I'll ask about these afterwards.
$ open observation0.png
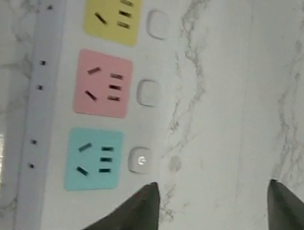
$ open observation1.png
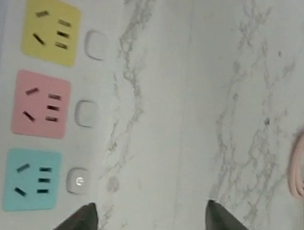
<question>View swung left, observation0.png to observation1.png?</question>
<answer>no</answer>
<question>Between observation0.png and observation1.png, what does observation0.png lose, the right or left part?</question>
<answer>right</answer>
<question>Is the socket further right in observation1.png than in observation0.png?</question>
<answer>no</answer>
